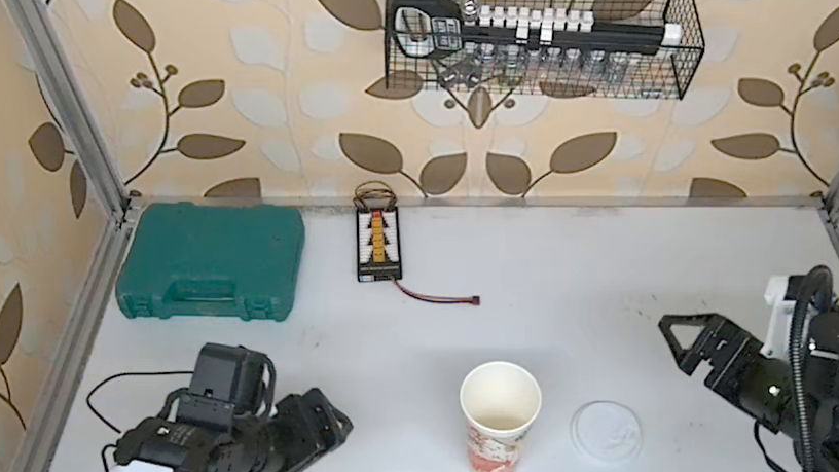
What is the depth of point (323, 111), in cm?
114.1
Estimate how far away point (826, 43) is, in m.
1.055
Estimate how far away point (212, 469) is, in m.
0.597
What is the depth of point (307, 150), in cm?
119.6
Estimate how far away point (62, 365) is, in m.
1.104
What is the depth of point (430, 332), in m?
1.090
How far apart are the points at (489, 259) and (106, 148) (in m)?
0.633
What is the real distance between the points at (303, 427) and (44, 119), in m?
0.674
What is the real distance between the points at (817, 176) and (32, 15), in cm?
120.4
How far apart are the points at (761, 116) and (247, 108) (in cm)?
77.6
